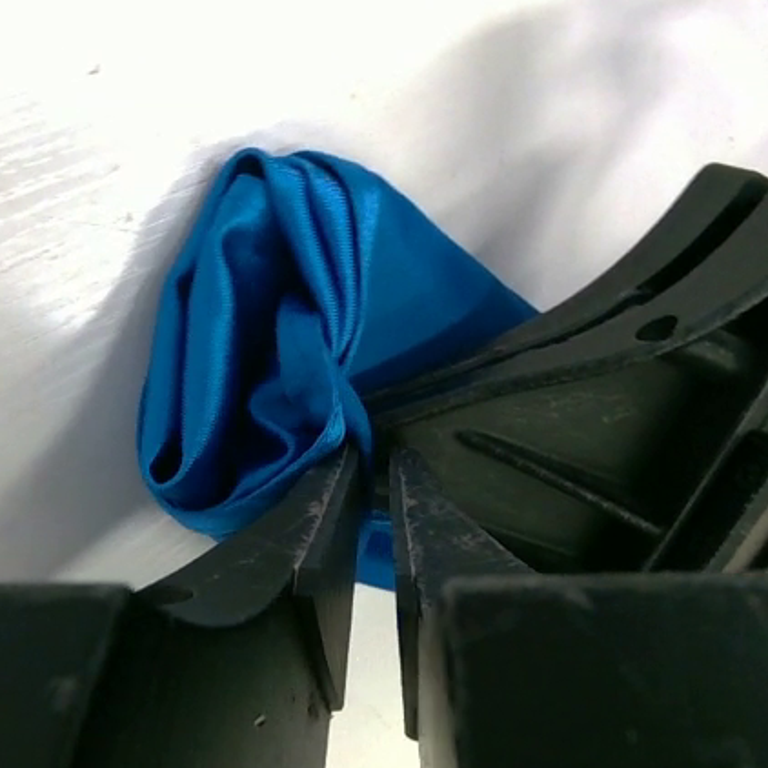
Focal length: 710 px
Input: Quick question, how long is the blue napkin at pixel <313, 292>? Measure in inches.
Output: 3.1
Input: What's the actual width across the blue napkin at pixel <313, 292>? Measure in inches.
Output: 2.1
